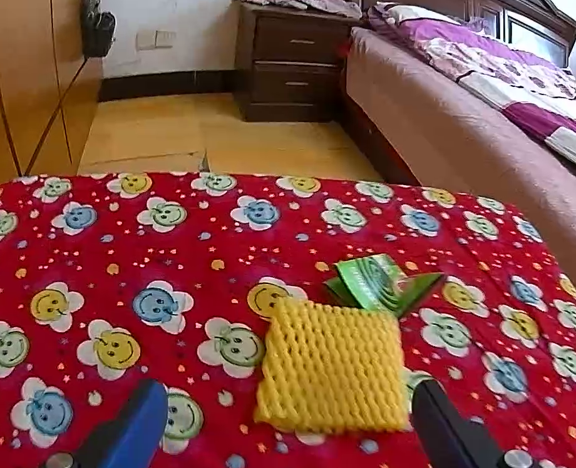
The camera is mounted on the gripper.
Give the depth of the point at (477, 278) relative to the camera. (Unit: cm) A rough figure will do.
29 cm
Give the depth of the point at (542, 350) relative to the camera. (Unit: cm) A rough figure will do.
24 cm
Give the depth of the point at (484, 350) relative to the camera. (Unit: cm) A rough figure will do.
24 cm
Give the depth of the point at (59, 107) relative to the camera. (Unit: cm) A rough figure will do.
89 cm
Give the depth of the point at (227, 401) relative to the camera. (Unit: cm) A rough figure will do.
19 cm
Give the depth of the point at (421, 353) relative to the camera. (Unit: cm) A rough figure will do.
23 cm
